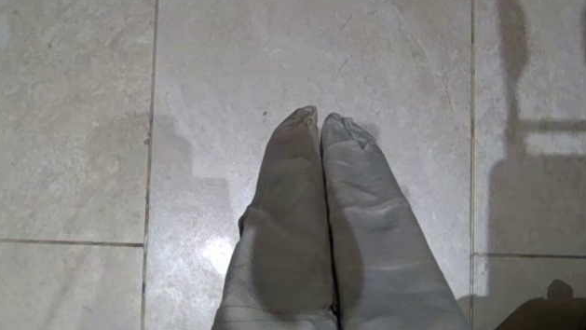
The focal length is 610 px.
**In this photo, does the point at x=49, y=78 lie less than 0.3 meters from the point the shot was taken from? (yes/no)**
No

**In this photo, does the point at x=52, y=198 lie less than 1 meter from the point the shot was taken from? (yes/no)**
Yes

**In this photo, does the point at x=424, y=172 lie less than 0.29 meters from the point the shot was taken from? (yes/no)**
No

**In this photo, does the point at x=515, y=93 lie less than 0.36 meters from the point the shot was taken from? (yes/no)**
No

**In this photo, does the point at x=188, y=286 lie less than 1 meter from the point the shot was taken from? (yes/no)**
Yes

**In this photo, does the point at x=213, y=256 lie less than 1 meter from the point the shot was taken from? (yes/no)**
Yes

